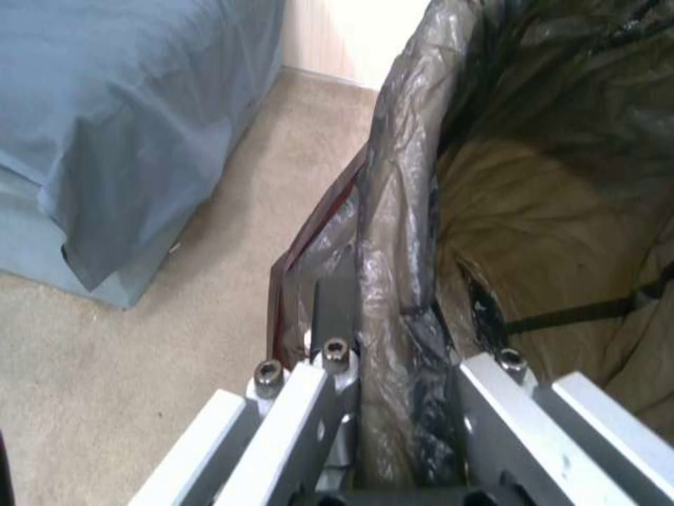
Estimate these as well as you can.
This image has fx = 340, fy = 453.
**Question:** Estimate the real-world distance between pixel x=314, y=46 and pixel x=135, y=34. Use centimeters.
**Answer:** 69.7

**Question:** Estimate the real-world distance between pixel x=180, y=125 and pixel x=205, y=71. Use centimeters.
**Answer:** 10.3

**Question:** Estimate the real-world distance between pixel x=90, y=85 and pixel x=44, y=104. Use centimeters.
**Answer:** 4.3

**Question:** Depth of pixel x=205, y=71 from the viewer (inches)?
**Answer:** 20.3

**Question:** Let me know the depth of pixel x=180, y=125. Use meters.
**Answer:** 0.453

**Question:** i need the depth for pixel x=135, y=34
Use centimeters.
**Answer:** 41.7

